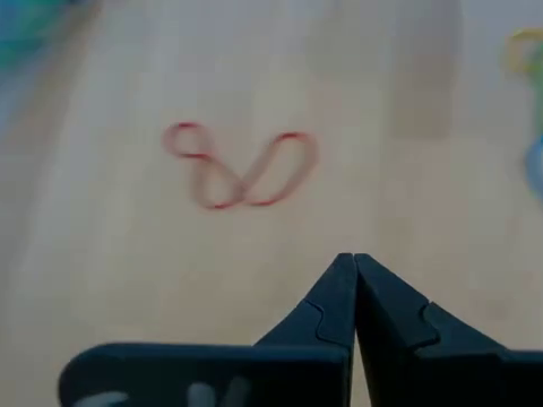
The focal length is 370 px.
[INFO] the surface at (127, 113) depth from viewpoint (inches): 11.1
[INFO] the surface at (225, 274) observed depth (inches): 9.8
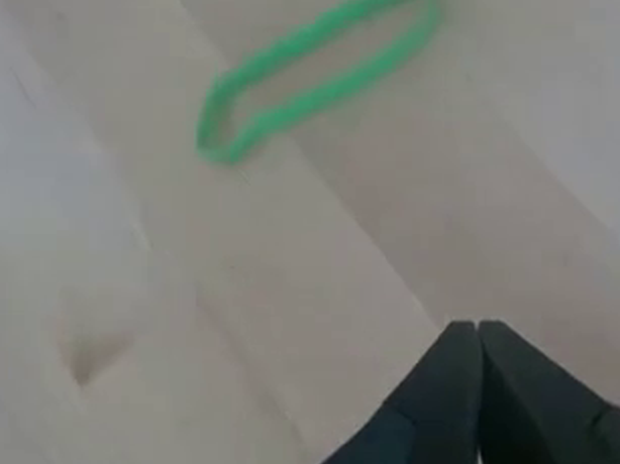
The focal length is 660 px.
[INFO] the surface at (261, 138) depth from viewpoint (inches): 7.6
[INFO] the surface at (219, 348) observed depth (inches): 7.3
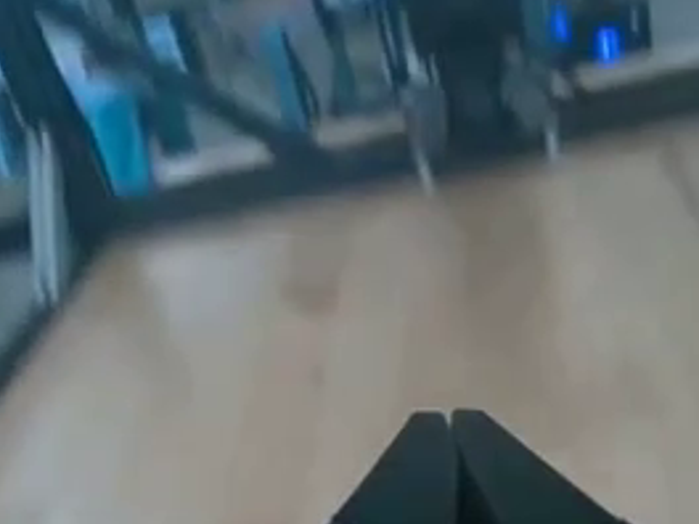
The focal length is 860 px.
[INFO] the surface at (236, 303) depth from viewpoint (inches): 24.2
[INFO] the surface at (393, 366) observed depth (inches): 19.1
